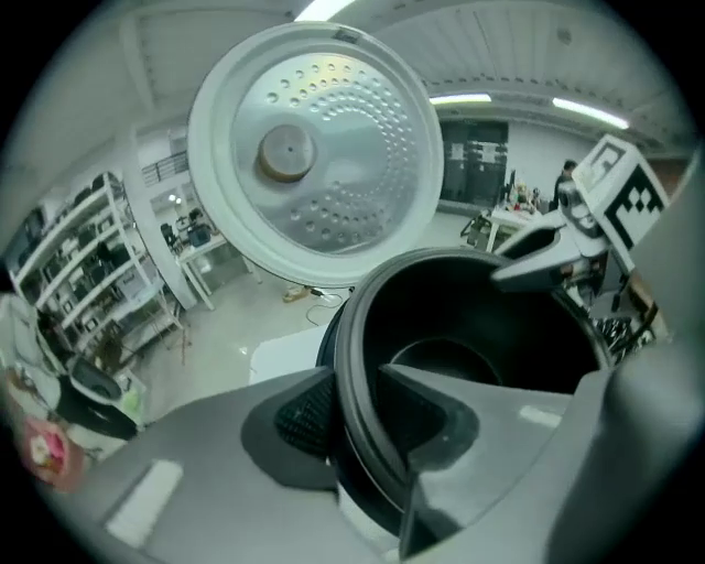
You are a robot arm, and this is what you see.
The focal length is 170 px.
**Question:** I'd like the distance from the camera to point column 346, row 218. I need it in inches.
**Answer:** 6.0 in

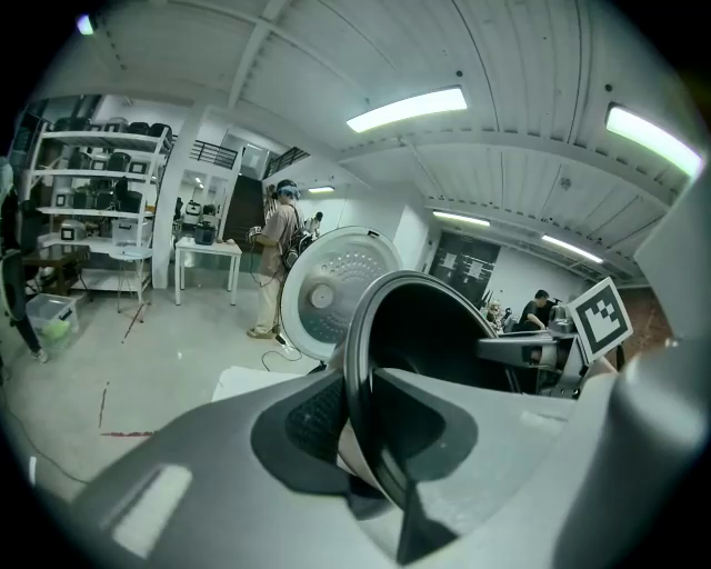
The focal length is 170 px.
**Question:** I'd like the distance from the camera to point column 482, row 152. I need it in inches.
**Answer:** 56.1 in

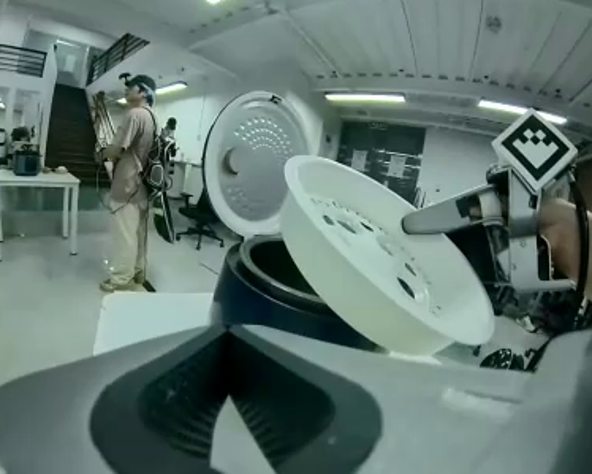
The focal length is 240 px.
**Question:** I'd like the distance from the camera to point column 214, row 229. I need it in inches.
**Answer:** 136.5 in

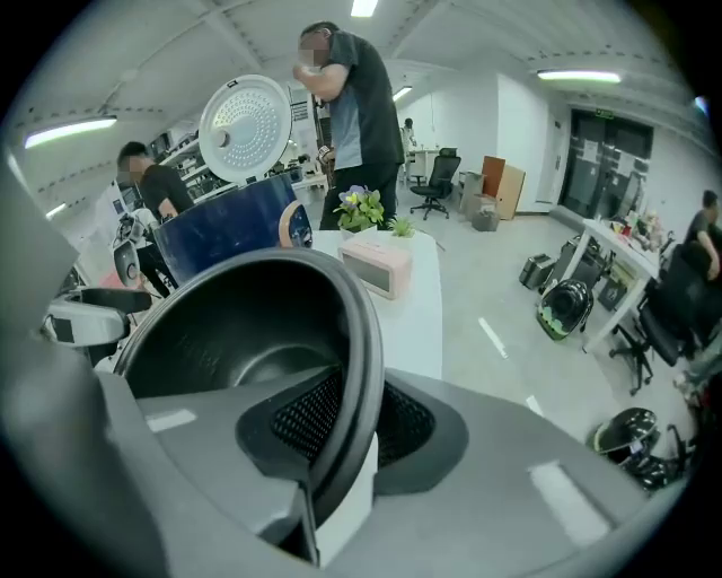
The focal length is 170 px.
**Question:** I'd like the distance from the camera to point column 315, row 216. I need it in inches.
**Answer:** 121.5 in

